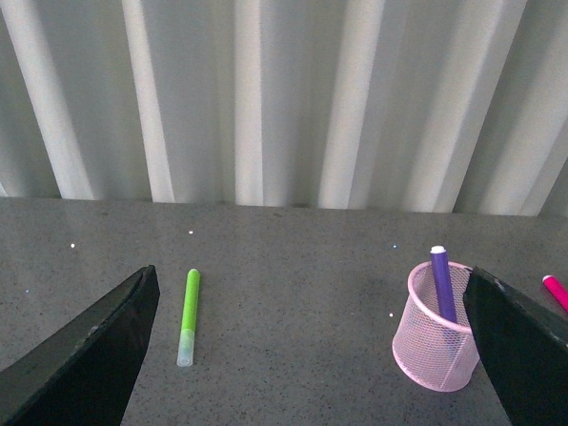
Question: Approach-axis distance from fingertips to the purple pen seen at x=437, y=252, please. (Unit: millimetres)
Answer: Roughly 223 mm ahead of the tips.

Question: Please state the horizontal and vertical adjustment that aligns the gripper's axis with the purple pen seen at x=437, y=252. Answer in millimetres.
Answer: Move 154 mm right and 161 mm down.

